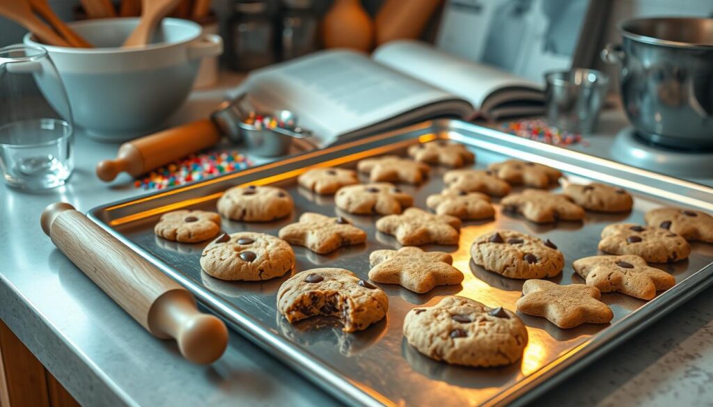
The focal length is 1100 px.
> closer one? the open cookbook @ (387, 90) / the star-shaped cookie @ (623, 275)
star-shaped cookie
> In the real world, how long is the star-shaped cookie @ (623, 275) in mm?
80
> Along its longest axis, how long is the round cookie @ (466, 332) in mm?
85
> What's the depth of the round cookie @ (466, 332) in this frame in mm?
754
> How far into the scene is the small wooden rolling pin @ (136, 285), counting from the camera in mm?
766
